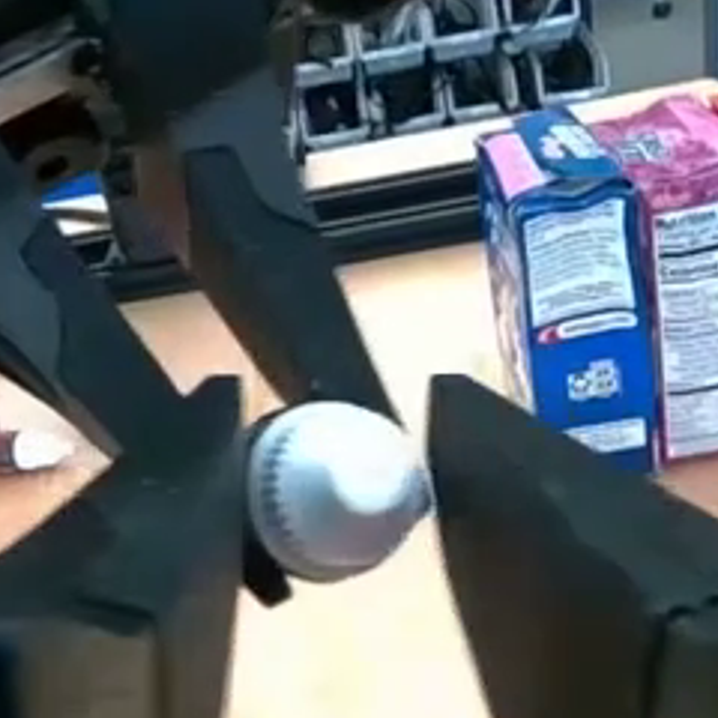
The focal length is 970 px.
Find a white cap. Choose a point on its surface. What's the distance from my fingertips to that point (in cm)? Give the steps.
Where the fingertips would meet: at (331, 414), depth: about 10.9 cm
White cap: at (336, 471), depth: about 9.2 cm
Ahead = object depth - fingertip depth = 9.2 - 10.9 = -1.7 cm
Right of the fingertips: about -0.1 cm
Down from the fingertips: about 0.3 cm
Total distance = sqrt(ahead^2 + right^2 + down^2) = sqrt((-1.7)^2 + (-0.1)^2 + 0.3^2) = 1.7 cm
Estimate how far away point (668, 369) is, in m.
0.340
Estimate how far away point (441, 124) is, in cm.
219.1
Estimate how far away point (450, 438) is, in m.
0.095
